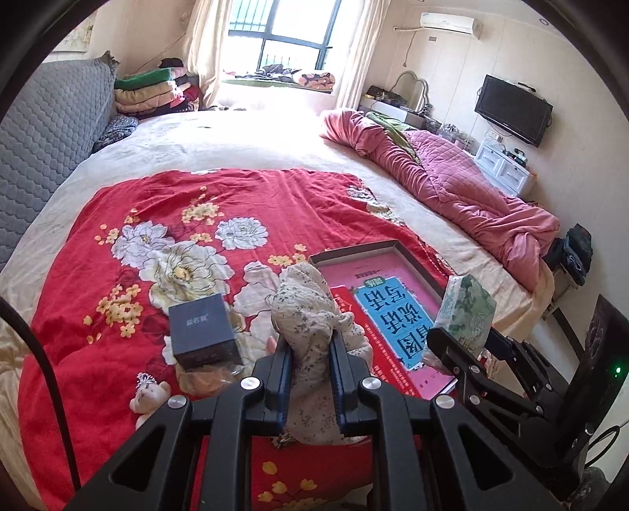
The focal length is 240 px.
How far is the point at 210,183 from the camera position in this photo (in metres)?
0.548

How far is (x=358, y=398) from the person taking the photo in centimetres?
7.5

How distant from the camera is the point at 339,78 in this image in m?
2.283

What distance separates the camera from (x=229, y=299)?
350 mm

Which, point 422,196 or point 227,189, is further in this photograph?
point 422,196

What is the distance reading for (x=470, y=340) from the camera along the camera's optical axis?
0.150 meters

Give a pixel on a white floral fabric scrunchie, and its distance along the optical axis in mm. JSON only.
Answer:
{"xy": [305, 311], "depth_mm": 107}

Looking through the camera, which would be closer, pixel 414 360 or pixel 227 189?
pixel 414 360

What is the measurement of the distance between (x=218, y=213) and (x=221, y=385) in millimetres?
392

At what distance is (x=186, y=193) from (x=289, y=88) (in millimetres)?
2684

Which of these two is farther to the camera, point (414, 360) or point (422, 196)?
point (422, 196)

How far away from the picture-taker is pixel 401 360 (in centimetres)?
33.4

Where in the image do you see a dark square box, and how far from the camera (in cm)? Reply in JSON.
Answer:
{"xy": [205, 332], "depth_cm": 24.4}

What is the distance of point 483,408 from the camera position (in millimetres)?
88

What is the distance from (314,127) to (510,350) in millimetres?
1488

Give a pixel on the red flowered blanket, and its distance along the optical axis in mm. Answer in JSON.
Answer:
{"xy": [157, 220], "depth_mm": 445}

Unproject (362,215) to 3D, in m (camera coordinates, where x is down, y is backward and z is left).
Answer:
(-0.146, -0.571, -0.122)

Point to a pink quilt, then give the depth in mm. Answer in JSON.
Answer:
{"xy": [452, 189], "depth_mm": 743}

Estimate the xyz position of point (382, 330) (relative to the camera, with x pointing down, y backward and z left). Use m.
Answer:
(0.088, -0.366, -0.112)

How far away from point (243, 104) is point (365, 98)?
62.48 inches

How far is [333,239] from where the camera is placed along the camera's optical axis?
0.503 m

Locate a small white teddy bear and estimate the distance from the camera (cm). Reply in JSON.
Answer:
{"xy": [148, 395], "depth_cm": 19.8}
